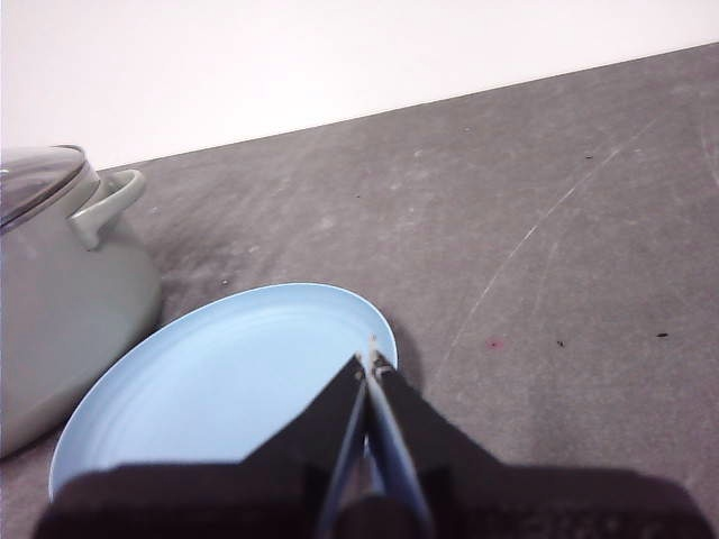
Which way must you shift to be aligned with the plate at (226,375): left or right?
Left
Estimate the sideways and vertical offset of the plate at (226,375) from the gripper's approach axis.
0.092 meters left, 0.113 meters down
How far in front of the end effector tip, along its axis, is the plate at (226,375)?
0.169 meters
